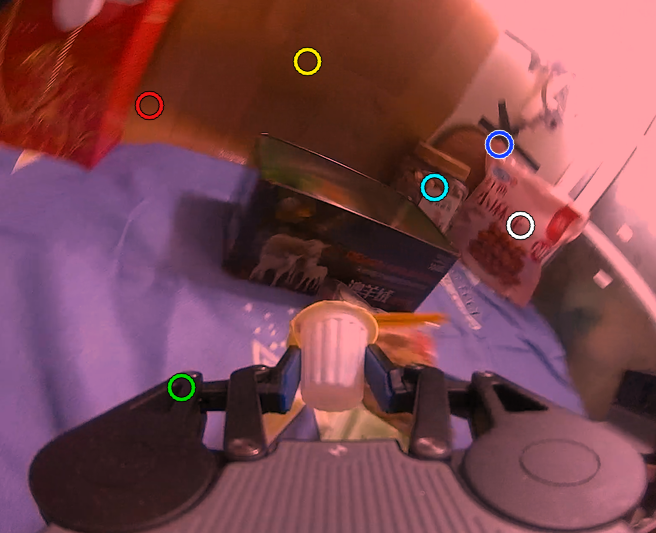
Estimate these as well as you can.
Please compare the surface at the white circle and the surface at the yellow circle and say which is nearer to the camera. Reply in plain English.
In this photo, of the surface at the white circle and the surface at the yellow circle, the one closer to the camera is the surface at the yellow circle.
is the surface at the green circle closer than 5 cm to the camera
no
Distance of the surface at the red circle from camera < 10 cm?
no
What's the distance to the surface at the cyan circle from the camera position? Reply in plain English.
The surface at the cyan circle has a depth from the camera of 40.9 cm.
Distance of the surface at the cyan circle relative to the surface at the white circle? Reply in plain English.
The distance of the surface at the white circle from the surface at the cyan circle is about 18.8 cm.
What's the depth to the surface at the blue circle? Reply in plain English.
From where the picture was taken, the surface at the blue circle is about 46.8 cm away.
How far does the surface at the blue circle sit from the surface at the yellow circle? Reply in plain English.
The 3D distance between the surface at the yellow circle and the surface at the blue circle comes to 35.4 cm.
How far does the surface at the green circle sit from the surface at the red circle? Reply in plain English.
A straight line from the surface at the red circle to the surface at the green circle would be 38.0 cm long.
